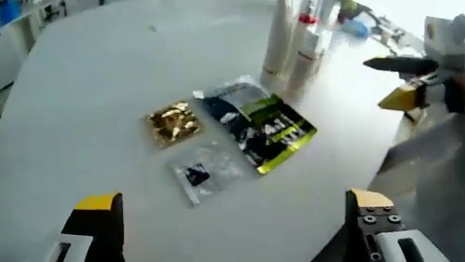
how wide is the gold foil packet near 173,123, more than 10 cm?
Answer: no
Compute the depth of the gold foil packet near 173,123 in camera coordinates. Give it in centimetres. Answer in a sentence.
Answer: The gold foil packet near 173,123 lies at roughly 25.4 cm from the camera.
